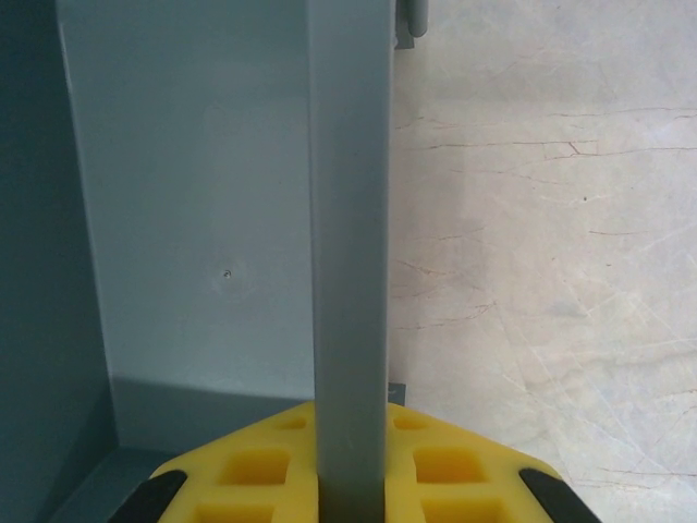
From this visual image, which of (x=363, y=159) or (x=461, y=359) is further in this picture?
(x=461, y=359)

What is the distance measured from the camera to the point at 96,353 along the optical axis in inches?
7.58

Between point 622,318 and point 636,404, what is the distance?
1.43 inches

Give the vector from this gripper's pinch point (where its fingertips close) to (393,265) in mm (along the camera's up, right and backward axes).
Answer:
(34, 18, -74)

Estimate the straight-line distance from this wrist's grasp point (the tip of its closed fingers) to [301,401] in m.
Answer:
0.099

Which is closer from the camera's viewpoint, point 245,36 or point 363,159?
point 363,159

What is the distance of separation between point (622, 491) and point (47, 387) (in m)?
0.237

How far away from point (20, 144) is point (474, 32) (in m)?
0.167

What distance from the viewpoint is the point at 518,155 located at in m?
0.154

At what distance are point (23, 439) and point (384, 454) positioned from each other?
0.164m

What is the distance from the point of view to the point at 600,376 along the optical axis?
16.6 cm

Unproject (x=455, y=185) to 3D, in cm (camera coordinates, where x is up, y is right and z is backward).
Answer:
(2.9, 4.2, -16.0)

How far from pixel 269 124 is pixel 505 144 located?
8.8 cm

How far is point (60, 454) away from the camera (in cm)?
17.5

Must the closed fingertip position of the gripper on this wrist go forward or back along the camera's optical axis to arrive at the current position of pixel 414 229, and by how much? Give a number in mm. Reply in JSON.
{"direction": "forward", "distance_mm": 72}

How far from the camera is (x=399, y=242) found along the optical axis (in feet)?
0.543

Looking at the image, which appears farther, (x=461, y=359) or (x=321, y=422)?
(x=461, y=359)

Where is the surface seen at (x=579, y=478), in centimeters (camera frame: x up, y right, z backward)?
(-9.0, 9.9, -17.7)

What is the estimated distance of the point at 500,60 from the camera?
14.8cm

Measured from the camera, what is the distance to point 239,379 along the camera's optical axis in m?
0.189

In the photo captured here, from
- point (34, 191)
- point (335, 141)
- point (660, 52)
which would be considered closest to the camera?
point (335, 141)

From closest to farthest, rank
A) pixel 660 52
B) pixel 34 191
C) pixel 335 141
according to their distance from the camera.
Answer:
pixel 335 141 < pixel 660 52 < pixel 34 191

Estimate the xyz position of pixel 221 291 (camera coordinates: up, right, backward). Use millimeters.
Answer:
(-12, -52, -181)

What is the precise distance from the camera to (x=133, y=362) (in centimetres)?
19.6

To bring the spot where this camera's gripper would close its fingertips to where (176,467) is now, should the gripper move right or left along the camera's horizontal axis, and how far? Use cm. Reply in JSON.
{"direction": "left", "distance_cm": 2.6}

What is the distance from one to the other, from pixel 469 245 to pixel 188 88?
125 millimetres

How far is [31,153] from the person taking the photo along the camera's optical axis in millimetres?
159
